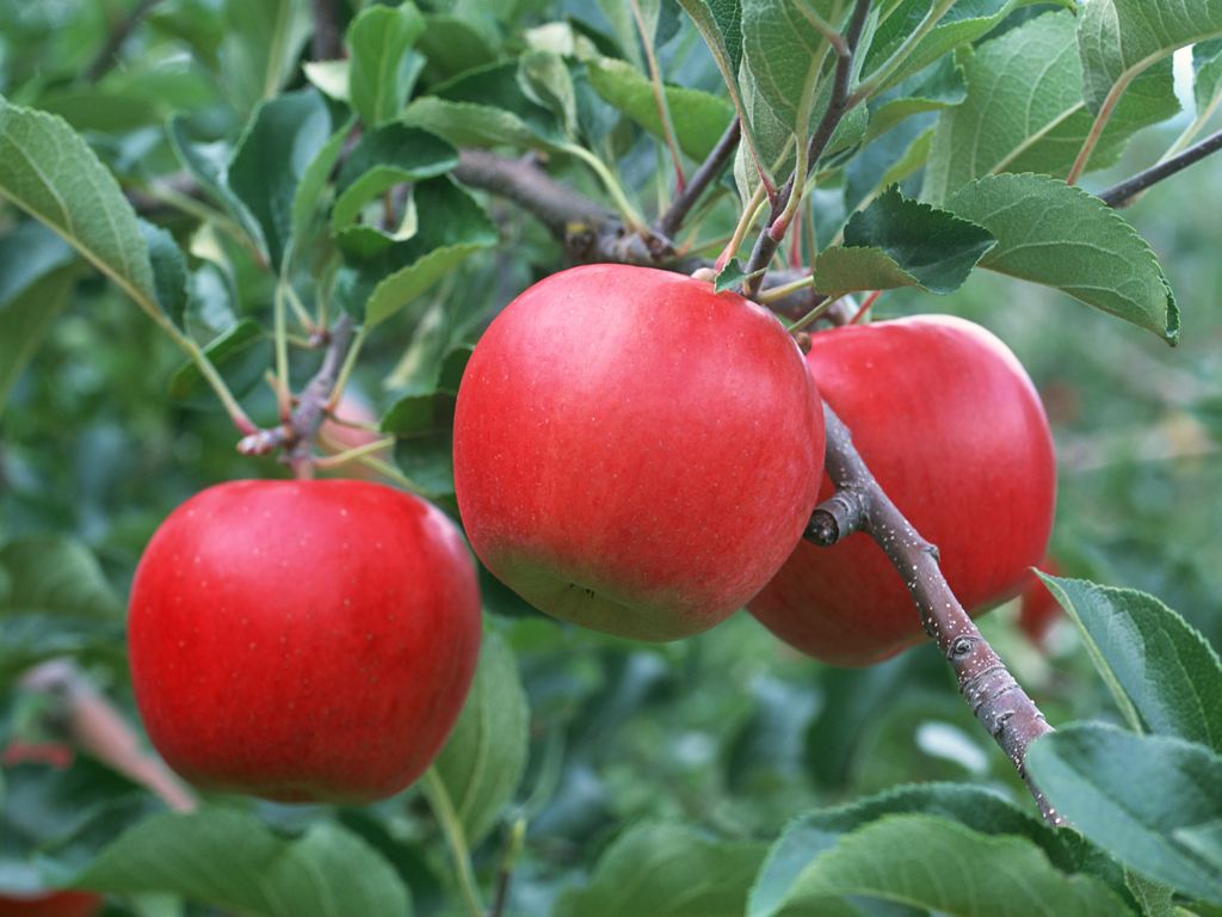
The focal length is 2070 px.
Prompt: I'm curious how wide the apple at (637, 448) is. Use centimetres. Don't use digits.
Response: eight centimetres

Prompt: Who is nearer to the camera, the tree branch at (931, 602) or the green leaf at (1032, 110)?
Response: the tree branch

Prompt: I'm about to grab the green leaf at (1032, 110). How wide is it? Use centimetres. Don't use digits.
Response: four centimetres

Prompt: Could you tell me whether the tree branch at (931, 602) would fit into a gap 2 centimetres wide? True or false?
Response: true

